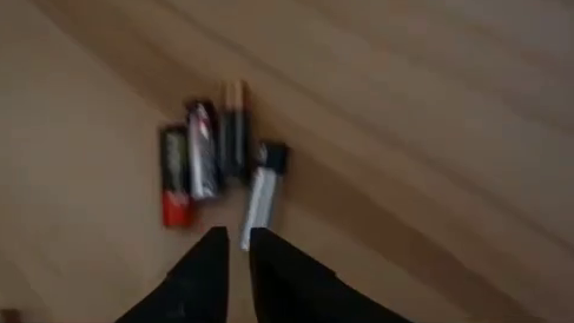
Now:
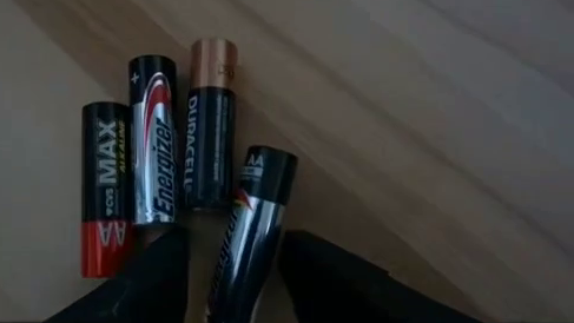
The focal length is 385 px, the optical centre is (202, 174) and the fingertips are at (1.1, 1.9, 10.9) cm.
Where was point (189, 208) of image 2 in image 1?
[223, 181]
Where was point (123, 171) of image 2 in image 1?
[184, 164]
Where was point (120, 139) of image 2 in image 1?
[181, 146]
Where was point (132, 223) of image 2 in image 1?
[190, 193]
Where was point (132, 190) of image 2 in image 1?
[189, 174]
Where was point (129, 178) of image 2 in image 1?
[187, 168]
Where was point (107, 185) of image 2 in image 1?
[174, 171]
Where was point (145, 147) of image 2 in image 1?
[195, 150]
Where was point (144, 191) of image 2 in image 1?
[196, 175]
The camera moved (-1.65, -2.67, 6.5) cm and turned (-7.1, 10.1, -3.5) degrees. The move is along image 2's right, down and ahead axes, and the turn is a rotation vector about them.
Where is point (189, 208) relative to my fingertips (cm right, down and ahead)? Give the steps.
Match in image 1: (223, 181)
Lens distortion: small
Without the rotation = (223, 181) rotated by (7.1, -10.1, 3.5) degrees = (156, 132)
Shift in y = 132 - 208 = -76 px
Pixels from centre = 132 - 174 = -42 px
Depth = (focal length · move down - pixels from centre · move ahead) / shift = (385 · (-2.67) - (-42) · 6.5) / (-76) = (-1027.95 - (-273)) / (-76) = -754.95 / (-76) = 9.9 cm
Right of the camera = (x - centre x) · depth / focal length = (189 - 202) · 9.9 / 385 = -0.3 cm
Down from the camera = (y - centre y) · depth / focal length = (208 - 174) · 9.9 / 385 = 0.9 cm
From the fingertips = (right, down, depth) - fingertips = (-0.3, 0.9, 9.9) - (1.1, 1.9, 10.9) = (-1.4, -1.0, -1.0) cm
Between the fingers? maybe
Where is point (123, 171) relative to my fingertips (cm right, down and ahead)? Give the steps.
Match in image 1: (184, 164)
Lens distortion: small
Without the rotation = (184, 164) rotated by (7.1, -10.1, 3.5) degrees = (116, 112)
Shift in y = 112 - 171 = -59 px
Pixels from centre = 112 - 174 = -62 px
Depth = (focal length · move down - pixels from centre · move ahead) / shift = (385 · (-2.67) - (-62) · 6.5) / (-59) = (-1027.95 - (-403)) / (-59) = -624.95 / (-59) = 10.6 cm
Right of the camera = (x - centre x) · depth / focal length = (123 - 202) · 10.6 / 385 = -2.2 cm
Down from the camera = (y - centre y) · depth / focal length = (171 - 174) · 10.6 / 385 = -0.1 cm
From the fingertips = (right, down, depth) - fingertips = (-2.2, -0.1, 10.6) - (1.1, 1.9, 10.9) = (-3.3, -2.0, -0.3) cm
Between the fingers? no
